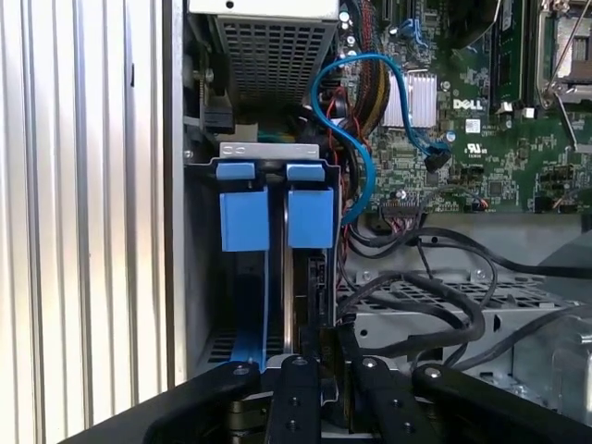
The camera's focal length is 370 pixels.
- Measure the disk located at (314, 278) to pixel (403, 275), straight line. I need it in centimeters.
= 17.4
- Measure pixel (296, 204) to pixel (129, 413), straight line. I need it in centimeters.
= 10.4
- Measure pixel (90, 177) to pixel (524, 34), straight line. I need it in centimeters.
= 36.8
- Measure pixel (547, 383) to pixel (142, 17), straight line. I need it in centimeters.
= 38.8
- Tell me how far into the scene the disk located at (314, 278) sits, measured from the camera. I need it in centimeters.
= 17.2
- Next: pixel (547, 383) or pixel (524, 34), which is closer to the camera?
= pixel (547, 383)
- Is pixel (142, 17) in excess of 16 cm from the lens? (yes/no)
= Yes.
